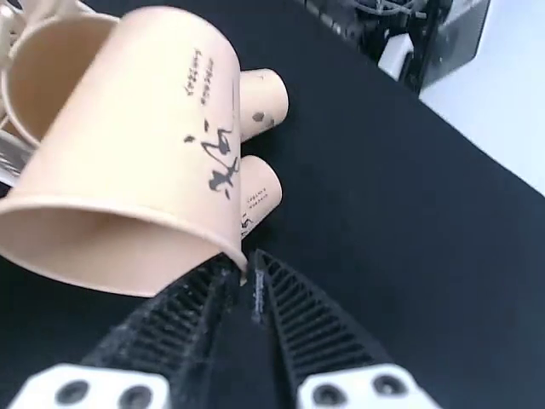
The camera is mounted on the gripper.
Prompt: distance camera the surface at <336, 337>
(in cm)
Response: 9.2 cm.

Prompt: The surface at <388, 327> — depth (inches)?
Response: 16.3 in.

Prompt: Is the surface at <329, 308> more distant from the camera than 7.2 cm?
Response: Yes.

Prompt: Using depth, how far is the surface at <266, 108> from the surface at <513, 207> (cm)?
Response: 38.9 cm.

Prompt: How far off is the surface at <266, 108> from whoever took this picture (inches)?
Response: 13.7 in.

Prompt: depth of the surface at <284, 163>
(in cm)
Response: 40.2 cm.

